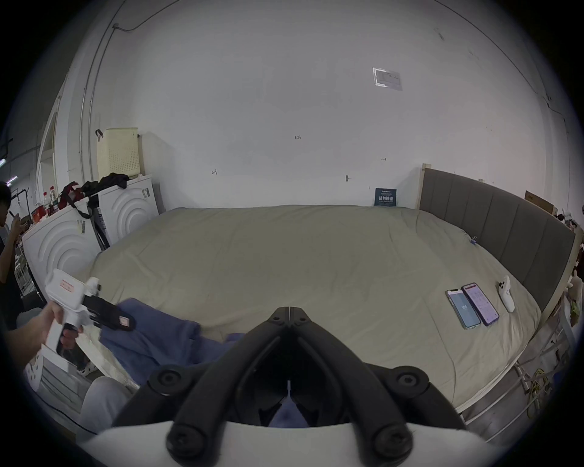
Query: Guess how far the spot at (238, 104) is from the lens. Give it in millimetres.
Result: 943 mm
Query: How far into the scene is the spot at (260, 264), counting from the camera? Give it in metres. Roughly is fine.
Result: 0.53 m
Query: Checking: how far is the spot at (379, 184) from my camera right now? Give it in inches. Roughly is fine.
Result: 43 in
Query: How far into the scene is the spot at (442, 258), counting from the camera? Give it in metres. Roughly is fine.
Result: 0.48 m
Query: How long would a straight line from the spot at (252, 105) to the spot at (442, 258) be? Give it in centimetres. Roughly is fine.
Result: 135 cm
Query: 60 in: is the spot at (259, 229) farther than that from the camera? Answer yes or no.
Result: no
